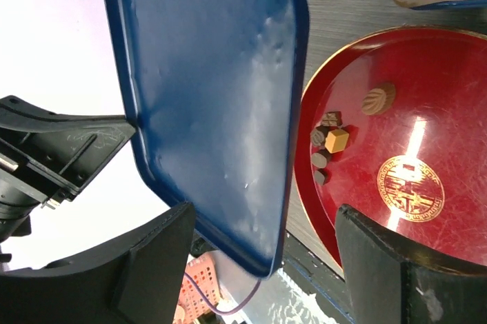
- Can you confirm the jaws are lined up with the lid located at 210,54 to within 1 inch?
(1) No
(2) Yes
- 1
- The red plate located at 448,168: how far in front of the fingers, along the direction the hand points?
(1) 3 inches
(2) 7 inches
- 1
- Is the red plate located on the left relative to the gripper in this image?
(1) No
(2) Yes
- 1
